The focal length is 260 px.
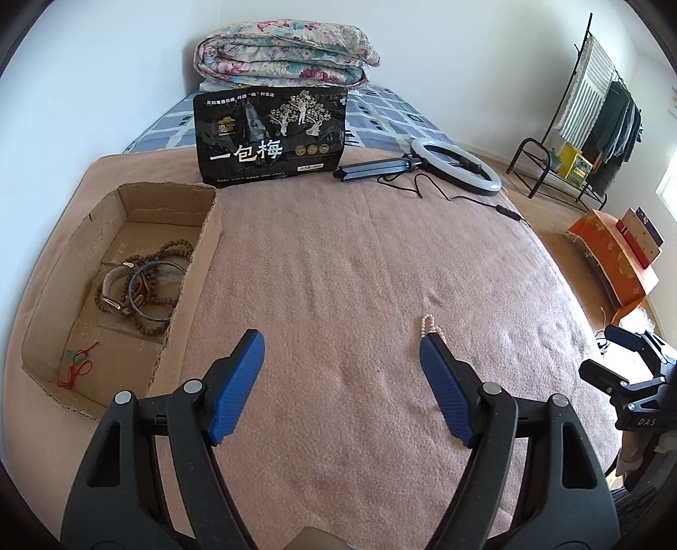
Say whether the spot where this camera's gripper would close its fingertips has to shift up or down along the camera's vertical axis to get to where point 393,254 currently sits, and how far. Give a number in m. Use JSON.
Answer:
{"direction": "up", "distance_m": 0.051}

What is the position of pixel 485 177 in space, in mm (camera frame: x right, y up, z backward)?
(394, 239, -592)

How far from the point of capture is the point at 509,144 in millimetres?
1697

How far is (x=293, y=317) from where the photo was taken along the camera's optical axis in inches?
9.89

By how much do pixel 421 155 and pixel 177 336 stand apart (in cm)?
56.8

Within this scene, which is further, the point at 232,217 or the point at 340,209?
the point at 340,209

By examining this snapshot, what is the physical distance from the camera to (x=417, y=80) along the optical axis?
4.287 ft

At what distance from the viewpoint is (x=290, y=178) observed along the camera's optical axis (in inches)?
16.08

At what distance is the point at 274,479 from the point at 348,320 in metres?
0.169

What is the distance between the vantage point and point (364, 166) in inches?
16.76

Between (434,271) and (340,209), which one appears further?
(340,209)

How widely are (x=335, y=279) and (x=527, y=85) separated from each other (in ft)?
7.525

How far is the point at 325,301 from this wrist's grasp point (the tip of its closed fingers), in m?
0.140

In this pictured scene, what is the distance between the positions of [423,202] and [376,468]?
0.405 metres

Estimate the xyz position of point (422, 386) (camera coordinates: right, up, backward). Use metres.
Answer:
(0.082, -0.117, -0.225)

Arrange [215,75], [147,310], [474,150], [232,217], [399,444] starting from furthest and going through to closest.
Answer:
[474,150] → [215,75] → [232,217] → [147,310] → [399,444]

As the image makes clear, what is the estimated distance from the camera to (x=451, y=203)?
1.491 feet

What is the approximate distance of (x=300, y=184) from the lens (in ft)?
1.314

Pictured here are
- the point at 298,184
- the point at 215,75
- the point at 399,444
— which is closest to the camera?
the point at 399,444

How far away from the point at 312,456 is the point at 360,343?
0.382ft

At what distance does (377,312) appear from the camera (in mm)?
273

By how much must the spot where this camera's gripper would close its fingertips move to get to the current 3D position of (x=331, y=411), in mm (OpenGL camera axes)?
(-6, -89, -68)

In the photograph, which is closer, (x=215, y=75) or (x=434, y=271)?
(x=434, y=271)

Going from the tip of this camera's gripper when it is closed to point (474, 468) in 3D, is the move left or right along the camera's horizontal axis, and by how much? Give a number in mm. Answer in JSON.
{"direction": "right", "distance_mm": 33}

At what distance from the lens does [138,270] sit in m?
0.208

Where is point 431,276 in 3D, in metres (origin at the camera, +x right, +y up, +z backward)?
(0.118, -0.013, -0.320)

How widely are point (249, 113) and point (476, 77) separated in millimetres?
1826
